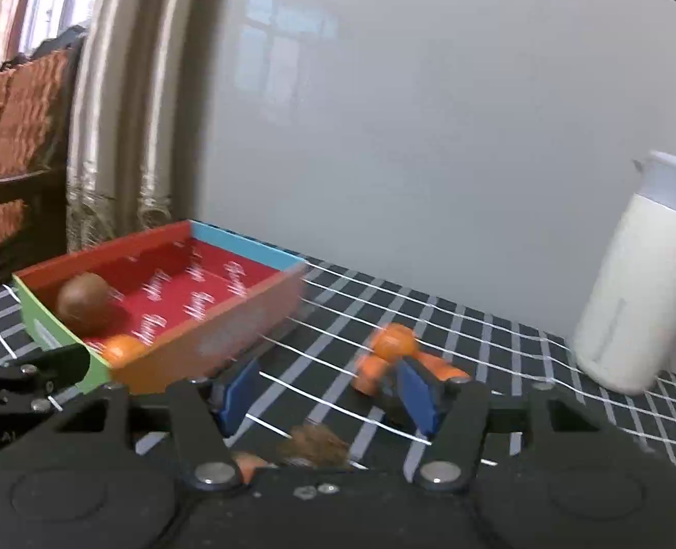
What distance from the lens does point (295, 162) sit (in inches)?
22.45

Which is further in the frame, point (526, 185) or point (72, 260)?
point (526, 185)

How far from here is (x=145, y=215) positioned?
630 millimetres

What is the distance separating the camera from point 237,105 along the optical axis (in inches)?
23.04

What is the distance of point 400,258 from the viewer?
0.541 metres

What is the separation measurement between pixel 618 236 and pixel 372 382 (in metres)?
0.310

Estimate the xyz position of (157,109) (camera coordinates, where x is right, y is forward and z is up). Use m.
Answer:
(-0.310, 0.563, 0.284)

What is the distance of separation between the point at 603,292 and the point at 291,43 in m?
0.550

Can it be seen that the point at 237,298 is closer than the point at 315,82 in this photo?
Yes

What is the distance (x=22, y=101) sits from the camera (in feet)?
2.118

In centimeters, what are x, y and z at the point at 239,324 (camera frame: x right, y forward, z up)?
(-7.7, 29.0, -3.9)

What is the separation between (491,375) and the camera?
0.346m

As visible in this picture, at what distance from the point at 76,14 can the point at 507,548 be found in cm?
164.6

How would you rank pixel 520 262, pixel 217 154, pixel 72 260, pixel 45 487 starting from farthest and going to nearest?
pixel 217 154, pixel 520 262, pixel 72 260, pixel 45 487

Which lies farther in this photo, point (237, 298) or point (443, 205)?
point (443, 205)

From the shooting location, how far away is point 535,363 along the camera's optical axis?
37.5cm

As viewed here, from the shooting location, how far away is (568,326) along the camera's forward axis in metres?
0.457

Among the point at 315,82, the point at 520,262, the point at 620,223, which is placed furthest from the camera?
the point at 315,82

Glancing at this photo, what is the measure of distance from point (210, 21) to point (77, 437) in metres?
0.727

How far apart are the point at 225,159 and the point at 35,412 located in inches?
23.77

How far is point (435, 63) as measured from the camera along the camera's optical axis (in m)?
0.446

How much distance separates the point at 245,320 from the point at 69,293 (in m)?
0.155

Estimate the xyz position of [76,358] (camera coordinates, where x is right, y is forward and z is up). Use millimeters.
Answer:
(-117, 140, -38)
